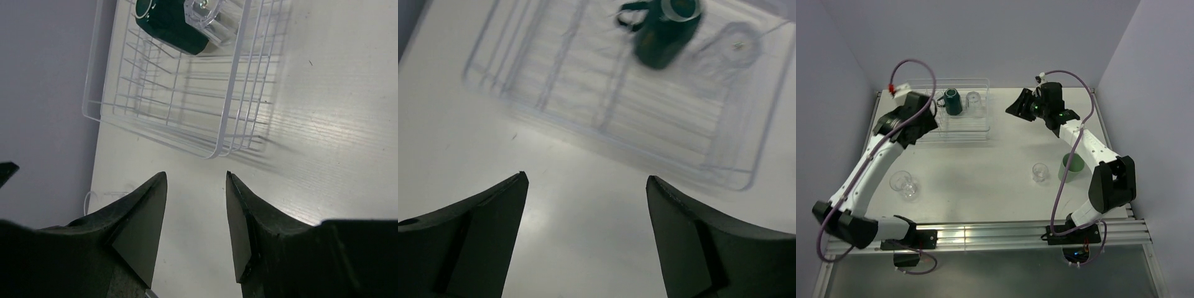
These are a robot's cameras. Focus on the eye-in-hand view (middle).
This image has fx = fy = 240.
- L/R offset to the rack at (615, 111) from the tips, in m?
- Something like 0.038m right.
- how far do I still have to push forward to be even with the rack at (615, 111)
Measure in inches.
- Around 9.6in to go.
